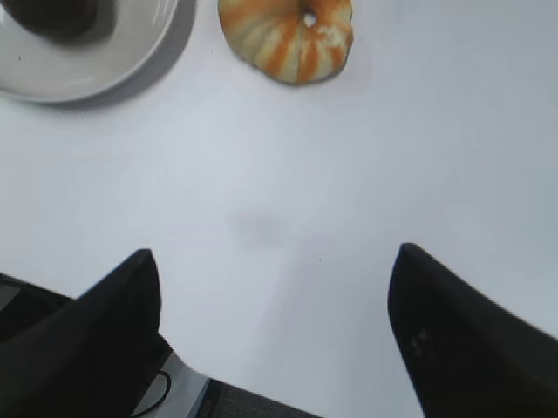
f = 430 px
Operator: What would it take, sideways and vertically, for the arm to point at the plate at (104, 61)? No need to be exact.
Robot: left 0.13 meters, up 0.03 meters
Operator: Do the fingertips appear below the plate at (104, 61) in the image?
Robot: yes
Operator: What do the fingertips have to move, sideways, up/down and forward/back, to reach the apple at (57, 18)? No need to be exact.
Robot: left 0.15 meters, up 0.06 meters, forward 0.23 meters
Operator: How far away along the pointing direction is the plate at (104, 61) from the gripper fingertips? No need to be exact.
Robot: 0.25 meters
